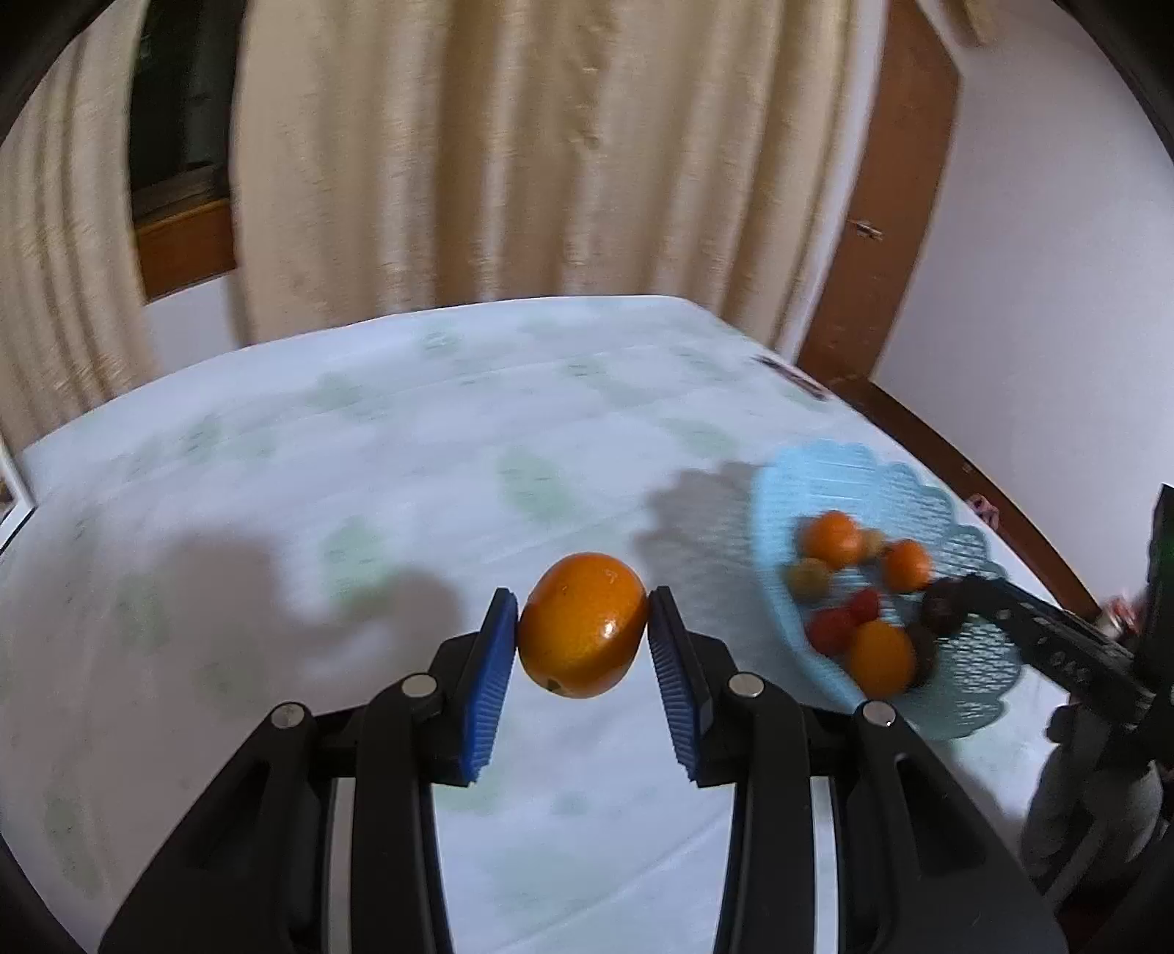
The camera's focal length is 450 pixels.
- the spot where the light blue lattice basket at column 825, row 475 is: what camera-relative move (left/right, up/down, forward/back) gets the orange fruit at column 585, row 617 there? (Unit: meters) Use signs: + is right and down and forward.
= [0.169, -0.040, 0.171]
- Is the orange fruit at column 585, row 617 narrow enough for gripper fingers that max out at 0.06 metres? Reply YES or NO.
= YES
